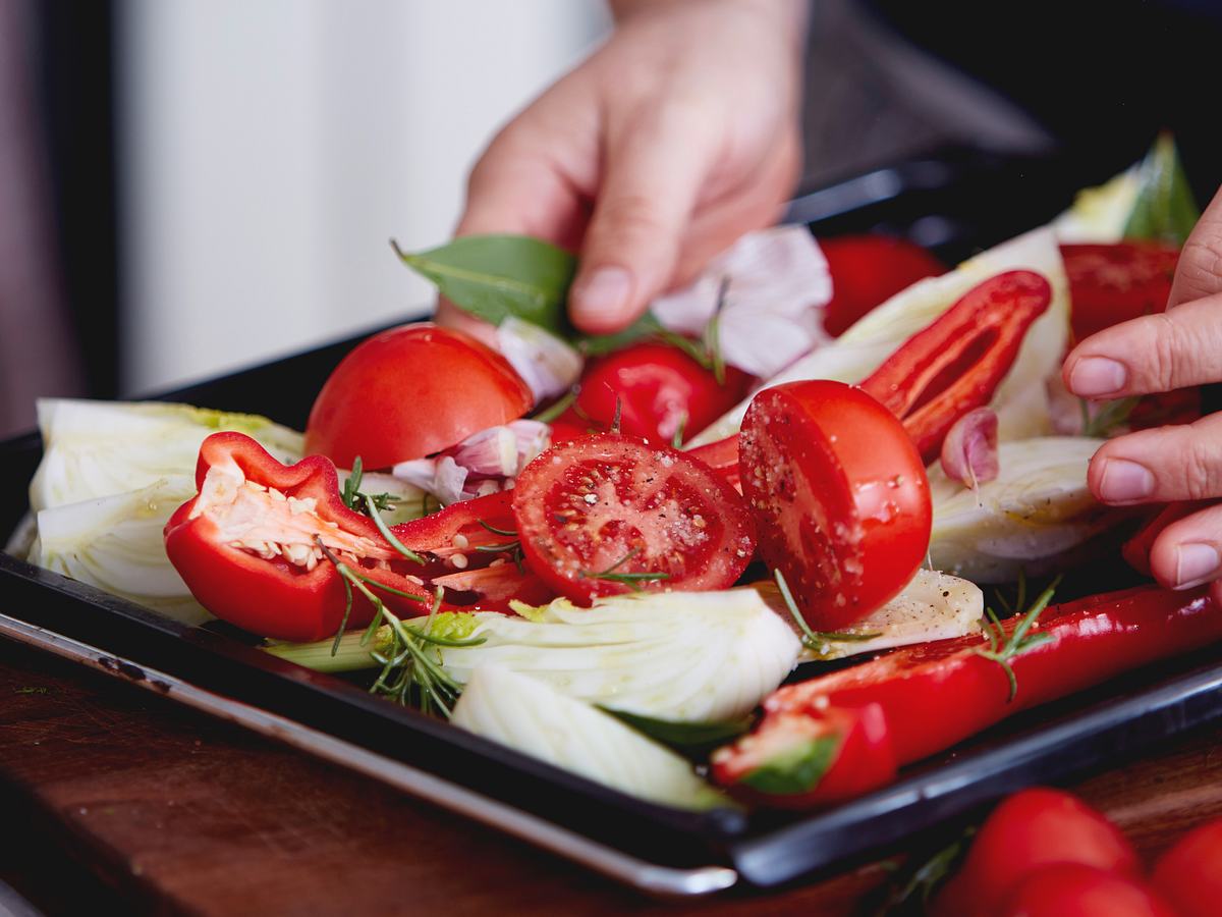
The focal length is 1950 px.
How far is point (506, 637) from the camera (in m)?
0.498
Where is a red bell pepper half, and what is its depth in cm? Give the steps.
Location: (297, 573)
Edge pixels: (165, 528), (546, 591)
Span in pixels = sqrt((546 - 165)**2 + (591 - 528)**2) = 386 px
Real span ~ 9.9 cm
Distance = focal length * real span / span in pixels = 1950 * 9.9 / 386 = 50.0 cm
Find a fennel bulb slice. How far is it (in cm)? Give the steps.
Location: (923, 313)
Edge pixels: (688, 445), (1065, 306)
Span in pixels = sqrt((1065 - 688)**2 + (445 - 306)**2) = 402 px
Real span ~ 13.3 cm
Distance = focal length * real span / span in pixels = 1950 * 13.3 / 402 = 64.5 cm
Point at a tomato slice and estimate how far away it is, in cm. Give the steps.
Location: (833, 497)
Edge pixels: (799, 383), (868, 612)
Span in pixels = sqrt((868 - 799)**2 + (612 - 383)**2) = 239 px
Real span ~ 6.0 cm
Distance = focal length * real span / span in pixels = 1950 * 6.0 / 239 = 49.0 cm
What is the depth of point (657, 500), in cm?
51.0
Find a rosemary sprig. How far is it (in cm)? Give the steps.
Location: (402, 646)
Edge pixels: (317, 537), (450, 710)
Span in pixels = sqrt((450 - 317)**2 + (710 - 537)**2) = 218 px
Real span ~ 5.6 cm
Distance = focal length * real span / span in pixels = 1950 * 5.6 / 218 = 50.1 cm
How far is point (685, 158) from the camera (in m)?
0.726
